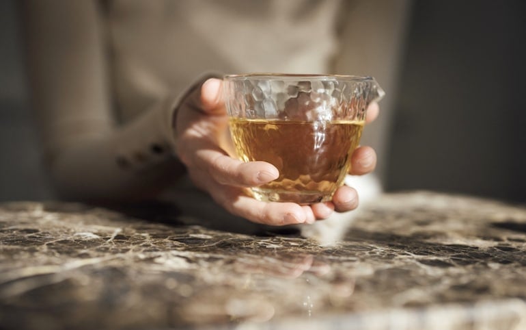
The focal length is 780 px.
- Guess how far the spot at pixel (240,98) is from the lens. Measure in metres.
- about 0.471 metres
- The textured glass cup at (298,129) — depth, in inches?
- about 17.9 inches
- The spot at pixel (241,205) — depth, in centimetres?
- about 47.5 centimetres
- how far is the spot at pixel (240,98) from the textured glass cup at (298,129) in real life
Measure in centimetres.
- about 4.3 centimetres
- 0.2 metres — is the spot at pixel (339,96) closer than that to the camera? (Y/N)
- N
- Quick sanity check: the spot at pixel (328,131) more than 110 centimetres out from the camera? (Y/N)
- N
